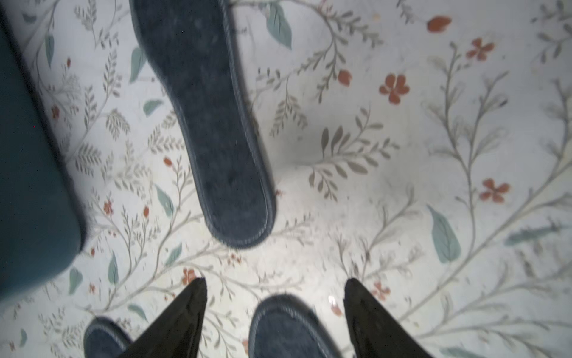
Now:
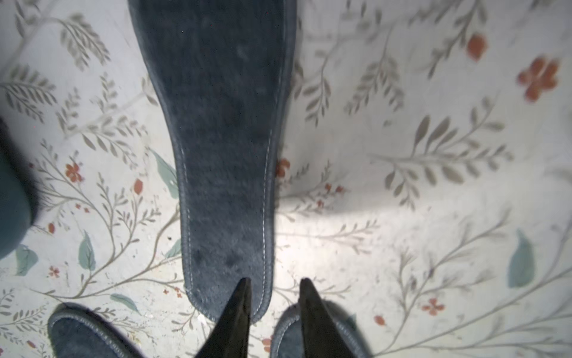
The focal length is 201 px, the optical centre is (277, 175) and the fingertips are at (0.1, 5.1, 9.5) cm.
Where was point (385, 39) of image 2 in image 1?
[285, 86]
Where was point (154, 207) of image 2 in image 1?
[156, 226]
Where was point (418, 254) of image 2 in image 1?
[351, 239]
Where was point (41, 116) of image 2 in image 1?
[92, 173]
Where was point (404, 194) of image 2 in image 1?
[325, 188]
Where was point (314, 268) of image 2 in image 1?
[272, 263]
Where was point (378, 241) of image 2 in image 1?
[316, 232]
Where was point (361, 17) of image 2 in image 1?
[268, 76]
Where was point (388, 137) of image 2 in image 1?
[303, 148]
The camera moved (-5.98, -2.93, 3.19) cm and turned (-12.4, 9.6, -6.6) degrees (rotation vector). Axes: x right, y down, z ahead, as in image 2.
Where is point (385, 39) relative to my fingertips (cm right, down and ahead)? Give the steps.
In image 1: (285, 86)
Lens distortion: small
Corrected for the turn = (285, 86) rotated by (12.4, -9.6, 6.6) degrees = (264, 27)
Shift in x = 264 - 385 = -121 px
Pixels from centre = 264 - 277 = -13 px
Depth = (focal length · move right - pixels from centre · move ahead) / shift = (201 · (-5.98) - (-13) · 3.19) / (-121) = (-1201.98 - (-41.47)) / (-121) = -1160.51 / (-121) = 9.6 cm
Right of the camera ≈ 5.2 cm
Down from the camera ≈ -6.1 cm
Offset = (right, down, depth) - fingertips = (5.2, -6.1, 9.6) - (0.1, 5.1, 9.5) = (5.1, -11.2, 0.1) cm
Between the fingers? no
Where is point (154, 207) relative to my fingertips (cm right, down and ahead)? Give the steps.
In image 1: (156, 226)
Lens distortion: small
Corrected for the turn = (156, 226) rotated by (12.4, -9.6, 6.6) degrees = (105, 167)
Shift in x = 105 - 154 = -49 px
Pixels from centre = 105 - 277 = -172 px
Depth = (focal length · move right - pixels from centre · move ahead) / shift = (201 · (-5.98) - (-172) · 3.19) / (-49) = (-1201.98 - (-548.68)) / (-49) = -653.3 / (-49) = 13.3 cm
Right of the camera = (x - centre x) · depth / focal length = (154 - 277) · 13.3 / 201 = -8.1 cm
Down from the camera = (y - centre y) · depth / focal length = (207 - 175) · 13.3 / 201 = 2.1 cm
Offset = (right, down, depth) - fingertips = (-8.1, 2.1, 13.3) - (0.1, 5.1, 9.5) = (-8.2, -3.0, 3.8) cm
Between the fingers? no
